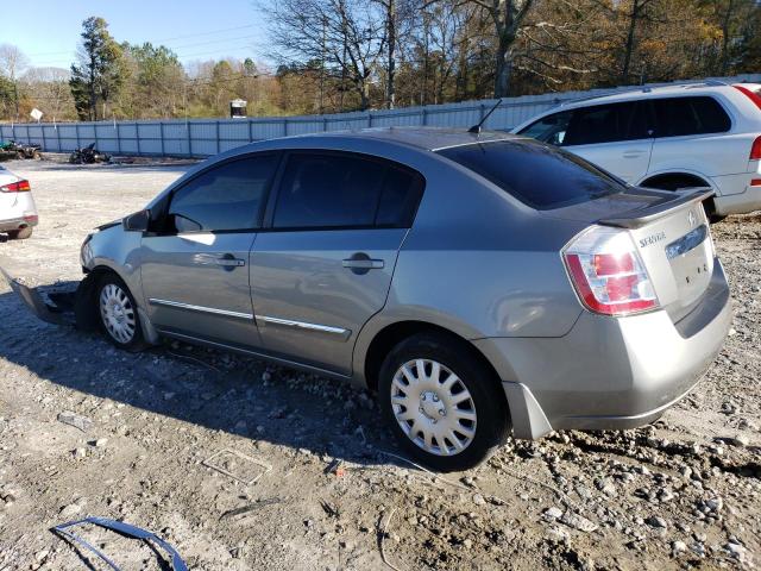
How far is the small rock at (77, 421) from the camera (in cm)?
390.0
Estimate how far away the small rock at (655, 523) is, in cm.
270.9
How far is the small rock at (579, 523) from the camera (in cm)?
274.0
